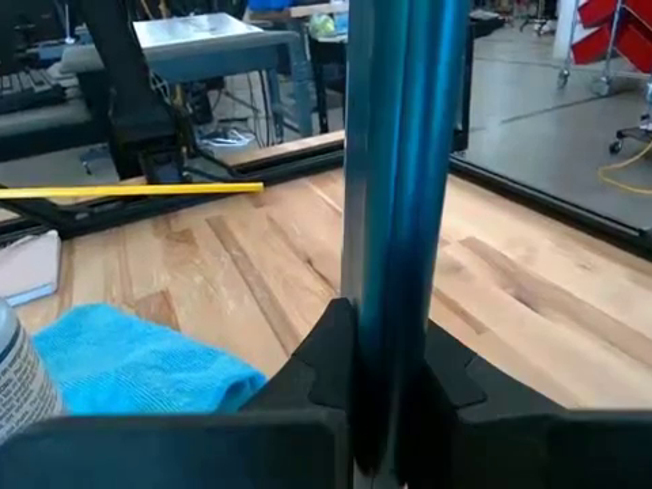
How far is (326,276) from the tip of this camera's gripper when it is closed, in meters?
0.339

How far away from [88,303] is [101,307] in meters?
0.054

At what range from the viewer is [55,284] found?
47.0cm

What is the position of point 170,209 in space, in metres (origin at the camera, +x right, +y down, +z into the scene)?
(-0.219, -0.049, 0.625)

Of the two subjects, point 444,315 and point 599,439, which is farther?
point 444,315

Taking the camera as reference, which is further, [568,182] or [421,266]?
[568,182]

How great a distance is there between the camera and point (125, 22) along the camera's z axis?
1.530 feet

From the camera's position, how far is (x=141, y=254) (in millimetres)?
521

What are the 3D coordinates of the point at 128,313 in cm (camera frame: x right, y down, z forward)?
(-18.7, 6.5, 41.9)

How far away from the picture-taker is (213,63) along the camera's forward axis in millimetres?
924

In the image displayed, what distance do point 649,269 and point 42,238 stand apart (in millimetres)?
689

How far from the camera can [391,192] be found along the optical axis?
0.062 meters

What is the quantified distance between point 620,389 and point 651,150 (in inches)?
146.09

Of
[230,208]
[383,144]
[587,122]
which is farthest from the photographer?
[587,122]

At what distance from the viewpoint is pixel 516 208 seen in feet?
1.805

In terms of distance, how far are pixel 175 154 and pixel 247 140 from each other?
291.7 centimetres

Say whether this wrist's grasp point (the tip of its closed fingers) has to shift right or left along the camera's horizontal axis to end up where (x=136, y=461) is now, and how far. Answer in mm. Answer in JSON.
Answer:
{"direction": "left", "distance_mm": 27}

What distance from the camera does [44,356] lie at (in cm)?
35.1

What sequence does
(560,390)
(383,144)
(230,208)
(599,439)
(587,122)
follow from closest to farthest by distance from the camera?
1. (599,439)
2. (383,144)
3. (560,390)
4. (230,208)
5. (587,122)

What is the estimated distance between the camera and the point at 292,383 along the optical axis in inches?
2.50

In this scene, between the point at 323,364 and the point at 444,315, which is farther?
the point at 444,315

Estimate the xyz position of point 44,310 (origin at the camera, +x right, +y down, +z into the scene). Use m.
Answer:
(-0.277, 0.065, 0.433)

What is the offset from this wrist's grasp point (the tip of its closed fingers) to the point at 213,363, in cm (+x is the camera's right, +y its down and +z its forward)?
(-9.1, 6.6, 20.6)

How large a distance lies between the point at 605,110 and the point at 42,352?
16.861 feet

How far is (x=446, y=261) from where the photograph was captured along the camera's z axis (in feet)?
1.495

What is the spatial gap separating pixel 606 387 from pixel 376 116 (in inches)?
12.75

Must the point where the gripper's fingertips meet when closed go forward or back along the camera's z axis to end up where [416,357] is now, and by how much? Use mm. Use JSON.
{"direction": "back", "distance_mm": 38}
